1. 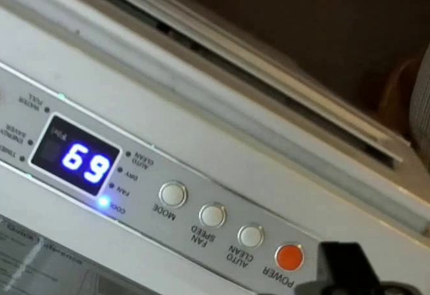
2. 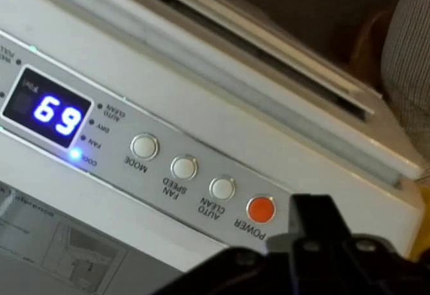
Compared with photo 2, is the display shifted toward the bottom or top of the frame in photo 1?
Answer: bottom
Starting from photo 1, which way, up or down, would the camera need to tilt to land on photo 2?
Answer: down
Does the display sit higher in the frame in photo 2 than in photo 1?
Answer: yes
